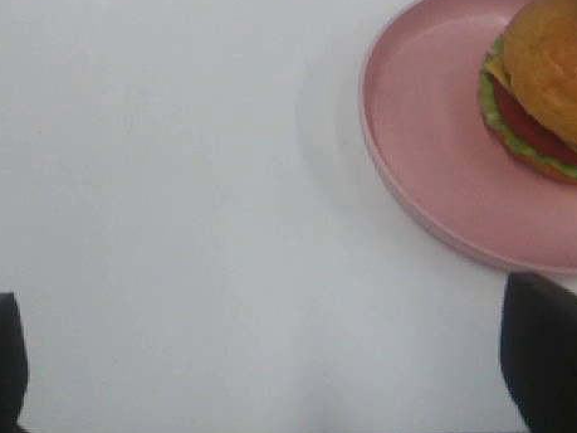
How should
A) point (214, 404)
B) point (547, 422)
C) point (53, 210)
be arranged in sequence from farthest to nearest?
point (53, 210)
point (214, 404)
point (547, 422)

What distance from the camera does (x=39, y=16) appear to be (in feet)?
1.468

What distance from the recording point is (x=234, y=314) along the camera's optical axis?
1.158 ft

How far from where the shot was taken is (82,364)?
33.9cm

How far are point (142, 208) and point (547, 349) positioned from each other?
30.2 cm

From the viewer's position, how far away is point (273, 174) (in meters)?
0.393

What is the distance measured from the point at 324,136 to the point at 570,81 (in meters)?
0.145

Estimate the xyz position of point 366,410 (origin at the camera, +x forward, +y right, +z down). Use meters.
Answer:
(0.333, 0.039, 0.098)

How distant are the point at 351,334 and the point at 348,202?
80 millimetres

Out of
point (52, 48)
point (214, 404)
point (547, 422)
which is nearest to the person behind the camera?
point (547, 422)

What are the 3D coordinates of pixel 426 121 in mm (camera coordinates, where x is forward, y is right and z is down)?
(407, 89, -61)

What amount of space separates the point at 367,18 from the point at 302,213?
16.5 centimetres

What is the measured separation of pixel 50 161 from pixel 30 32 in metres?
0.116

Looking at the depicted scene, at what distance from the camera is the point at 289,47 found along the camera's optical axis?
1.438ft

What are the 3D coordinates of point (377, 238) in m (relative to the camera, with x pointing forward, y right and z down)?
(0.375, 0.052, 0.013)

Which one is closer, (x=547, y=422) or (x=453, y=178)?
(x=547, y=422)

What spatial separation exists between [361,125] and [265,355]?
5.70 inches

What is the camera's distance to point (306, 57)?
1.426ft

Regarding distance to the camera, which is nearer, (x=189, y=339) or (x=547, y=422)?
(x=547, y=422)

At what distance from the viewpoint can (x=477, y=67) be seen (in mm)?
427

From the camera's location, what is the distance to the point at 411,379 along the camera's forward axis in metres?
0.341

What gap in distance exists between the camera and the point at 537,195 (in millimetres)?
386

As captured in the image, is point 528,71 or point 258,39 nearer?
point 528,71
